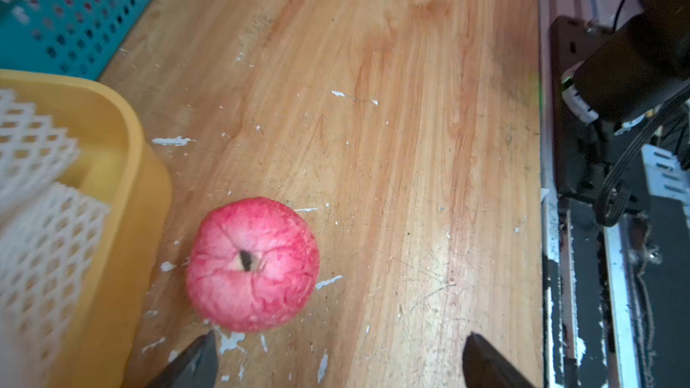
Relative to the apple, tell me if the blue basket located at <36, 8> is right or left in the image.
left
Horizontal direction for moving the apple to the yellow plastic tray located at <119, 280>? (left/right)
left
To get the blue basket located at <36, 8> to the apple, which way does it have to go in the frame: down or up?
down
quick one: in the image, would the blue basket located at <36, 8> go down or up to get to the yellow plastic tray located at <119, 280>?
down
